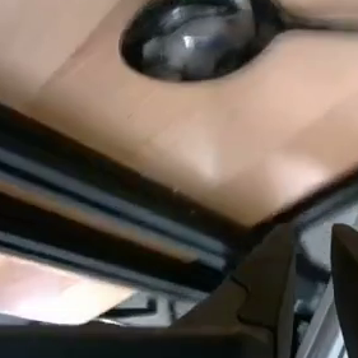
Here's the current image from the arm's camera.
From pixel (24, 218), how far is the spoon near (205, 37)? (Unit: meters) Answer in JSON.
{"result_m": 0.141}
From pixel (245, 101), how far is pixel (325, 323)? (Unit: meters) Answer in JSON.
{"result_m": 0.128}
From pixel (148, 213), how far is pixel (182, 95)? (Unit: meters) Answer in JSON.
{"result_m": 0.080}
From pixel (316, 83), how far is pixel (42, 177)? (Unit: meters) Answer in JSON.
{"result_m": 0.136}
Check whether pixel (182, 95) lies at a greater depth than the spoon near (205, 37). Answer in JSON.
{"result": true}
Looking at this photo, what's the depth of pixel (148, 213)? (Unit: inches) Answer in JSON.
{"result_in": 9.6}
